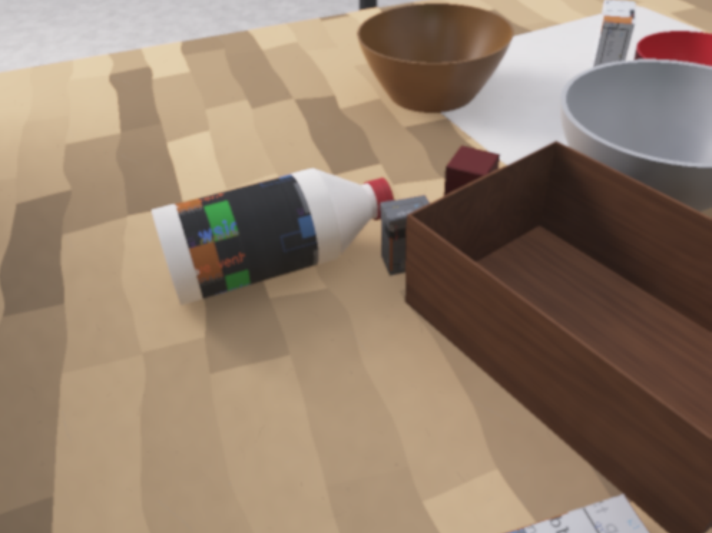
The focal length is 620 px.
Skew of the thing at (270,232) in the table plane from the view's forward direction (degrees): 70 deg
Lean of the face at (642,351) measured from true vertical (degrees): 90 deg
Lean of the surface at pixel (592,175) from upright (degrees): 0 deg
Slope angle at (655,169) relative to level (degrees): 81 deg
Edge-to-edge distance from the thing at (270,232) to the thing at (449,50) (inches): 5.9 inches
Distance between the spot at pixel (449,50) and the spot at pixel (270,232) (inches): 14.9 inches
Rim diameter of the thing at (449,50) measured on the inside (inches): 5.8 inches
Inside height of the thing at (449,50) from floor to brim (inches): 2.5 inches
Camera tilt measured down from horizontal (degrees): 42 deg
